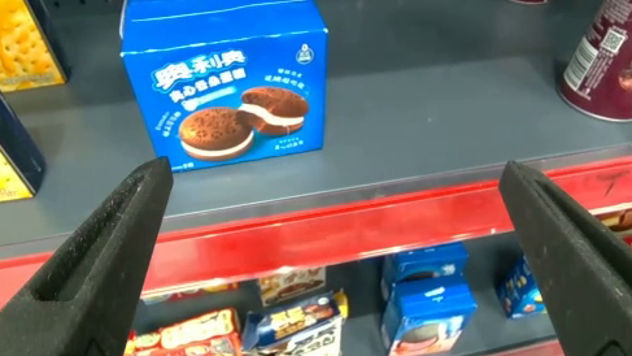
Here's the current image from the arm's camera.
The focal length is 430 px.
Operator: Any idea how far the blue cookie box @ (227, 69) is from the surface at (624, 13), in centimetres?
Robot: 25.6
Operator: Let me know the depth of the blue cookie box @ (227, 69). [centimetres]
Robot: 23.7
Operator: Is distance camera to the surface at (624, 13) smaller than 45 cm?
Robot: yep
